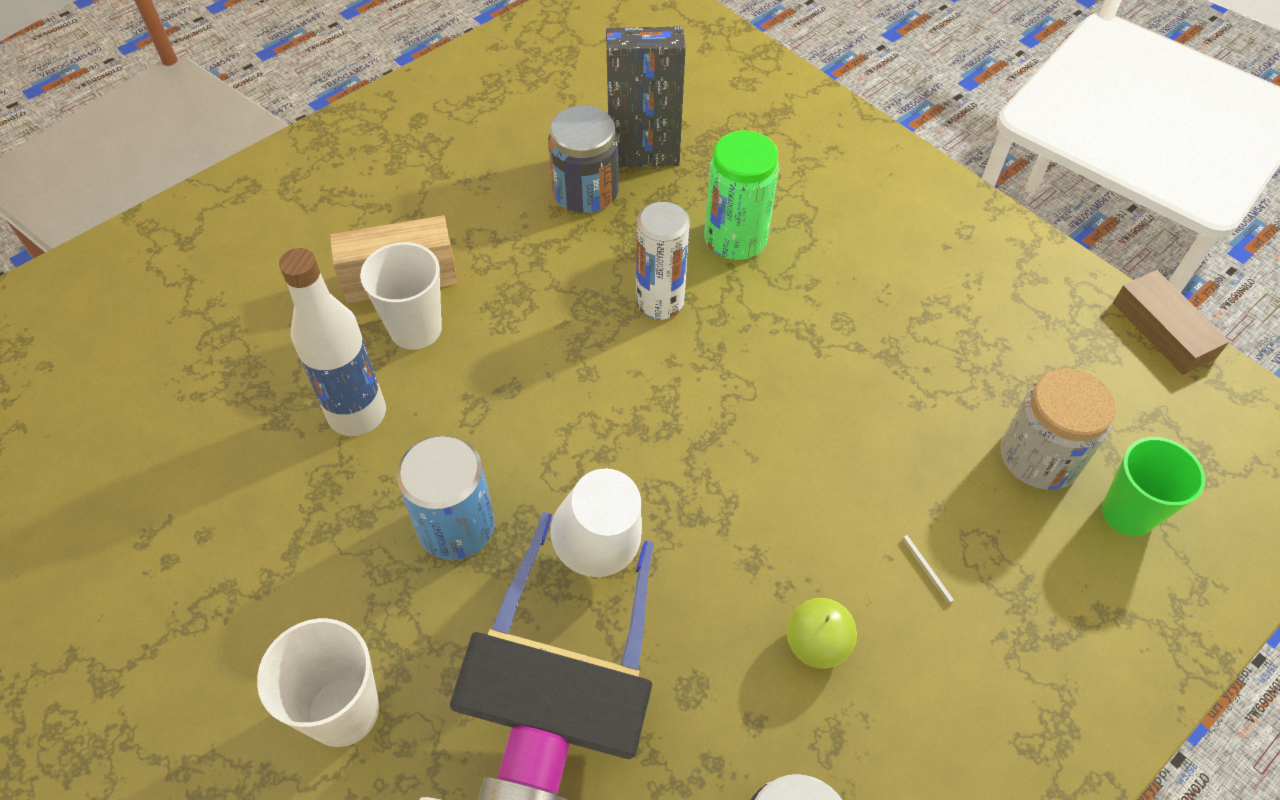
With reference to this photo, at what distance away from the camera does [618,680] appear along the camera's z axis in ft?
2.777

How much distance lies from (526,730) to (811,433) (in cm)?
42.5

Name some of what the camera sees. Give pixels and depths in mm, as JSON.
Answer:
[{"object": "jar", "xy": [583, 159], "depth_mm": 1164}]

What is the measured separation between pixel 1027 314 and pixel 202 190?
96.2 centimetres

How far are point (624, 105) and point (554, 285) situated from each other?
0.730ft

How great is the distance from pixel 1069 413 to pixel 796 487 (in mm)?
259

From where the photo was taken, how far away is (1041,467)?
100.1cm

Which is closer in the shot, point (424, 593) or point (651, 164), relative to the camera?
point (424, 593)

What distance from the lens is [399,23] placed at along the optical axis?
8.965ft

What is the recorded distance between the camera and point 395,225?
113.4 cm

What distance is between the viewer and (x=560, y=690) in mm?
837

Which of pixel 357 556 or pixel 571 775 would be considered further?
pixel 357 556

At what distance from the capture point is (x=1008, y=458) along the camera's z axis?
103.4 centimetres

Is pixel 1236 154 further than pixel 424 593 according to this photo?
Yes

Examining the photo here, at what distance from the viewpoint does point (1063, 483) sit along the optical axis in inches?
40.16

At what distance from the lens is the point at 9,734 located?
895 mm

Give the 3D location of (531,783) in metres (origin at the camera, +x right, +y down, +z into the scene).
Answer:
(-0.082, 0.292, 0.801)

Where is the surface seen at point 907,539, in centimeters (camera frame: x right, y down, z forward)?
(25.3, 13.2, 99.6)
